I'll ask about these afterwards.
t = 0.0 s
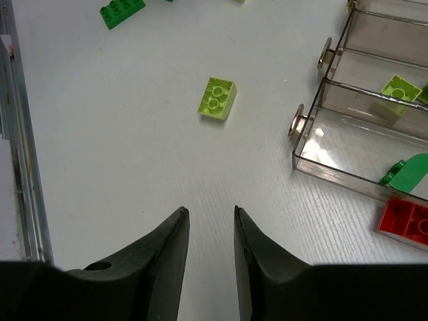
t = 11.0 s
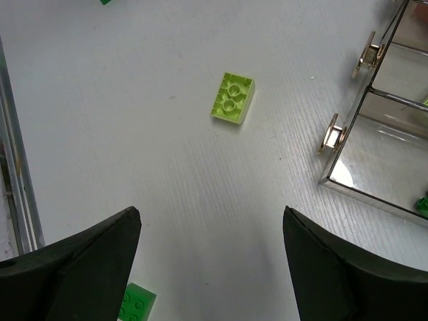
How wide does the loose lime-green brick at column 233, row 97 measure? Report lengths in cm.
3.5 cm.
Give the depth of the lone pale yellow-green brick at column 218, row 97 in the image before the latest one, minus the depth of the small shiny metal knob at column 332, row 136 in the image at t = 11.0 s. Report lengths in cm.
8.7 cm.
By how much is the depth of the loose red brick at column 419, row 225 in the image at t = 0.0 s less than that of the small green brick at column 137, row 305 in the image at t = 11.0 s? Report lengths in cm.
4.7 cm.
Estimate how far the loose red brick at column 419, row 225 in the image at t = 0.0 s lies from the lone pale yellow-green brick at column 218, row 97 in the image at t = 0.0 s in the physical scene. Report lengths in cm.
24.2 cm.
